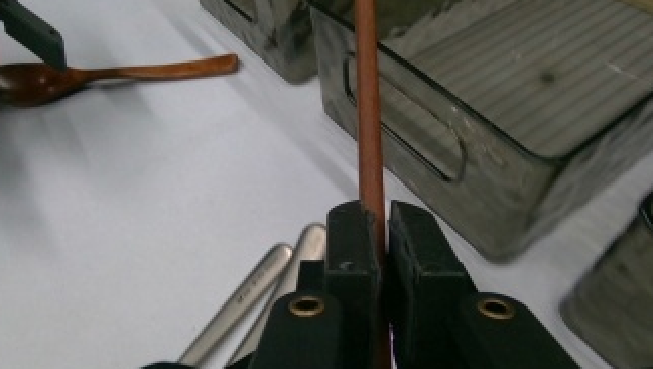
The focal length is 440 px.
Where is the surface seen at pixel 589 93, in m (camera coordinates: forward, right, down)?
(0.271, 0.164, -0.056)

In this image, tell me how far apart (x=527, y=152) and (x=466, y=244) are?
75 mm

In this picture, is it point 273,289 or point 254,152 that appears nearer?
point 273,289

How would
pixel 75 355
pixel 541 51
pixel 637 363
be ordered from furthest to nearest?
pixel 541 51 → pixel 75 355 → pixel 637 363

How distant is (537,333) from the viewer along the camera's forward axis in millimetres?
61

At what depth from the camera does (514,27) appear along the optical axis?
0.320 meters

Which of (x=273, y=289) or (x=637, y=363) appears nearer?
(x=637, y=363)

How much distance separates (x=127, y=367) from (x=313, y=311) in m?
0.165

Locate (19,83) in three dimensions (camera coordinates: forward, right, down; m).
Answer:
(0.308, -0.213, -0.070)

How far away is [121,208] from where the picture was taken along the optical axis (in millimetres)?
252

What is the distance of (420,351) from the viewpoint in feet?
0.239

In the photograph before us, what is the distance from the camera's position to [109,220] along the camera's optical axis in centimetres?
24.7

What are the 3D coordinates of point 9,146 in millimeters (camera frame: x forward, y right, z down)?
(296, -213, -26)

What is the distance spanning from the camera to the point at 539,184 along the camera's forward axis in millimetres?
157

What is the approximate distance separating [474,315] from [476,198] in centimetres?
13.1

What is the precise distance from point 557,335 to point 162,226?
202 mm

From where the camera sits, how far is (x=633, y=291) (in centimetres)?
14.3

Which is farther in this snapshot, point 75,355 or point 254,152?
point 254,152

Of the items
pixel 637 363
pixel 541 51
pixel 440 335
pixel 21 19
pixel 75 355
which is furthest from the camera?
pixel 541 51

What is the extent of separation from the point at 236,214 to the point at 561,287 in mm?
165

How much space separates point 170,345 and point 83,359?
4.0 centimetres

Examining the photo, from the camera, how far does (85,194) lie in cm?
26.2

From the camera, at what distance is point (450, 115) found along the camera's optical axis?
17.4cm
